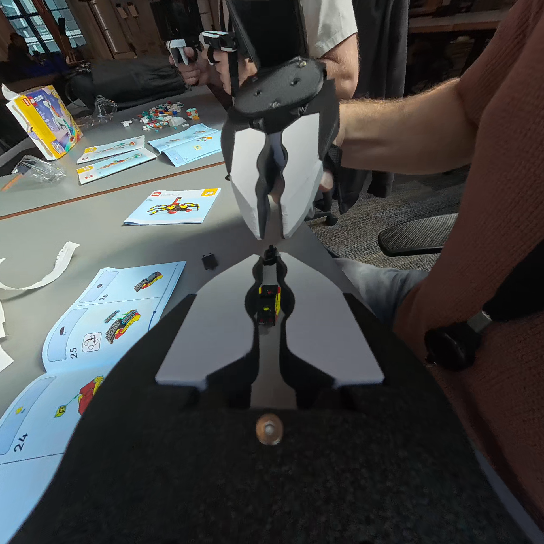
depth separation the grey table at (88, 235) to the spot at (145, 64): 26 inches
more distant: the spot at (270, 189) or the spot at (457, 40): the spot at (457, 40)
the spot at (121, 231) distance to camera: 14 inches
closest between the spot at (531, 157) and the spot at (488, 64): the spot at (531, 157)
the spot at (56, 48) range from camera: 161 inches
